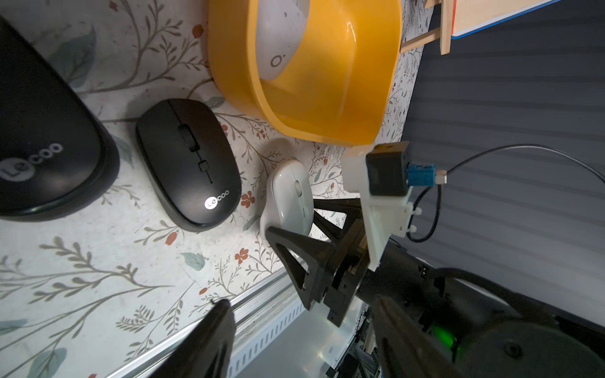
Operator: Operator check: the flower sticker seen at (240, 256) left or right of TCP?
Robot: left
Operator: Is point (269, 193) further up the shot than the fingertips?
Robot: yes
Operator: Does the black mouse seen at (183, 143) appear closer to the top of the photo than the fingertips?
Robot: yes
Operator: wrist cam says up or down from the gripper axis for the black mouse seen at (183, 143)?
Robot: up
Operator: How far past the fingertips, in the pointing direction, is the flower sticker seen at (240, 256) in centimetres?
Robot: 11.7 centimetres
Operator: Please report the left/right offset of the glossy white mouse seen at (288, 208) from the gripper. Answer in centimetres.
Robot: left 1.2 centimetres
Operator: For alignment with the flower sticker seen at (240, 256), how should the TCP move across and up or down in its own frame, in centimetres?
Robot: left 6.8 centimetres, down 8.2 centimetres
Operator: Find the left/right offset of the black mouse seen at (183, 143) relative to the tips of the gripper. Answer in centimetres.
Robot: left 7.7 centimetres
